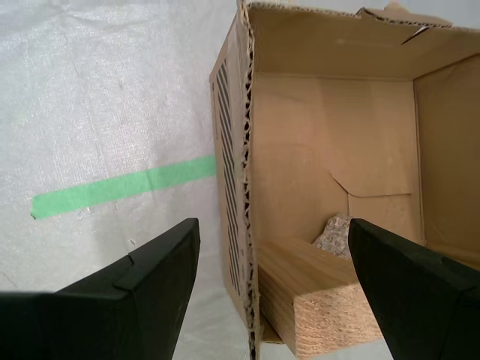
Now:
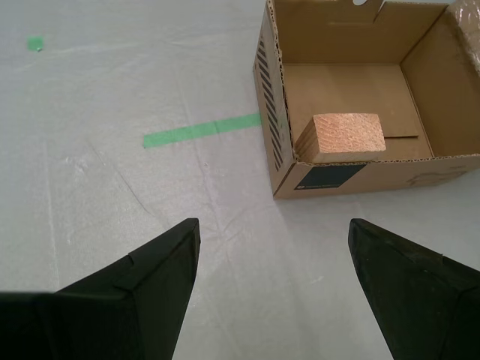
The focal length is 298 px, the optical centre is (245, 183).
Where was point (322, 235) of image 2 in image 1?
hidden
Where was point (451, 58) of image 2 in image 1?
out of view
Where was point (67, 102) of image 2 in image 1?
out of view
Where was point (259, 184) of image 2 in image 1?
[207, 268]
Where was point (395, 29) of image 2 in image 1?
[428, 54]
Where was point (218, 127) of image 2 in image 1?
[152, 181]
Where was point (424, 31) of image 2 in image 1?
[464, 58]
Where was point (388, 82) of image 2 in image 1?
[394, 111]
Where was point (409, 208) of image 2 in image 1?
hidden
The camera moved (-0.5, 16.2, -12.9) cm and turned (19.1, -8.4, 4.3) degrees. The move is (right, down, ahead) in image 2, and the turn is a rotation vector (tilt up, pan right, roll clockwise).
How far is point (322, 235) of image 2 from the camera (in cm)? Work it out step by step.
Match in image 1: hidden, so can't triangulate
Depth by eye ~ 34.7 cm
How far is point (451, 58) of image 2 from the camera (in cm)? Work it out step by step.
Match in image 1: out of view, so can't triangulate
Depth by eye ~ 35.5 cm
